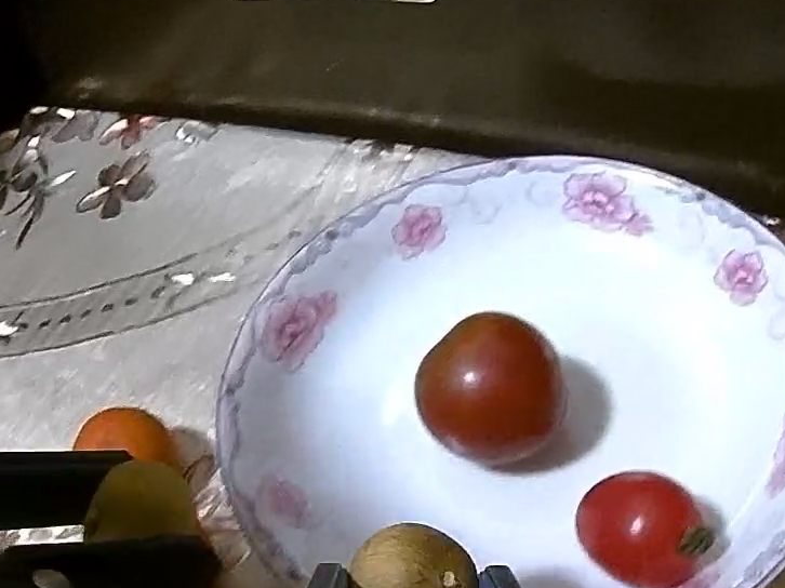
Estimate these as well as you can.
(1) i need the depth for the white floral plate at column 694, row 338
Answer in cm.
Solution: 24.6 cm
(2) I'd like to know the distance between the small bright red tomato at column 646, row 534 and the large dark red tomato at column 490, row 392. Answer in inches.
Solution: 2.2 in
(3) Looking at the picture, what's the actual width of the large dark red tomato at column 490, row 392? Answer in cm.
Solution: 4.0 cm
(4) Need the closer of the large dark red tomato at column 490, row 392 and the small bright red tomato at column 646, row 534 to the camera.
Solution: The small bright red tomato
